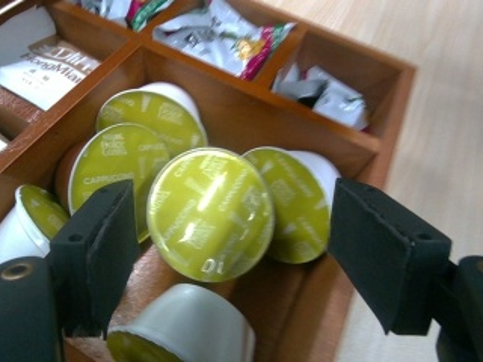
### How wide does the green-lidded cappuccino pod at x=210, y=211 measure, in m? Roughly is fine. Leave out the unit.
0.05

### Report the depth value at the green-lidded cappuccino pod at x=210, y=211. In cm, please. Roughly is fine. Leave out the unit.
13

